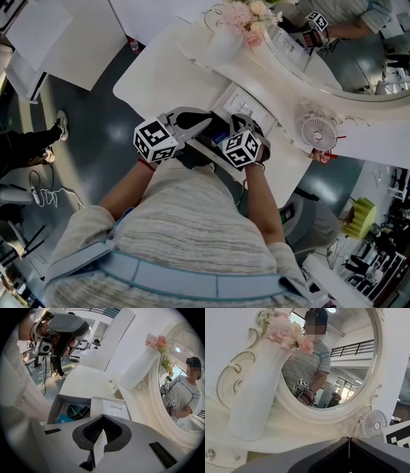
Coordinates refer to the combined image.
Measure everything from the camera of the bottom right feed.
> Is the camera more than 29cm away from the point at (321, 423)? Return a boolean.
true
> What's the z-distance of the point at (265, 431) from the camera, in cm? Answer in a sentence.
Seen from the camera, the point at (265, 431) lies at a depth of 34.7cm.
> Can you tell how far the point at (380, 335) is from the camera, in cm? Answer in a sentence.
Measured from the camera, the point at (380, 335) is 46.1cm away.
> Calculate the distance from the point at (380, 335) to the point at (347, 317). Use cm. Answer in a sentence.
The distance of the point at (380, 335) from the point at (347, 317) is about 20.2cm.
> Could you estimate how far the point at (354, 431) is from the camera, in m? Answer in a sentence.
Seen from the camera, the point at (354, 431) lies at a depth of 0.469m.
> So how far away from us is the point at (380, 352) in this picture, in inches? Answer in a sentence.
From the lens, the point at (380, 352) is about 18.5in away.
